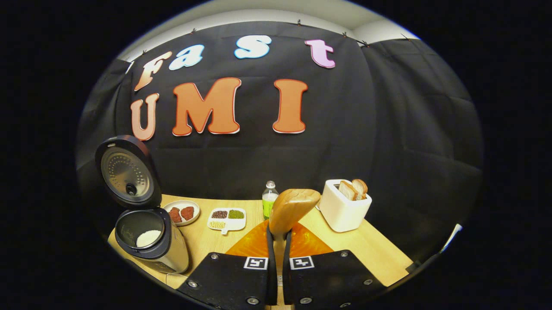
more remote of point column 347, row 196 and the wooden spoon at column 293, row 209: Point column 347, row 196.
nearer the camera, the plate at column 181, row 212 or the white box-shaped holder at column 342, row 209: The white box-shaped holder.
deeper object, point column 269, row 225 vs point column 363, row 144: Point column 363, row 144.
point column 293, row 229 depth (from camera): 11.1 centimeters.
camera-nearest of point column 285, row 195 and point column 175, row 159: Point column 285, row 195.
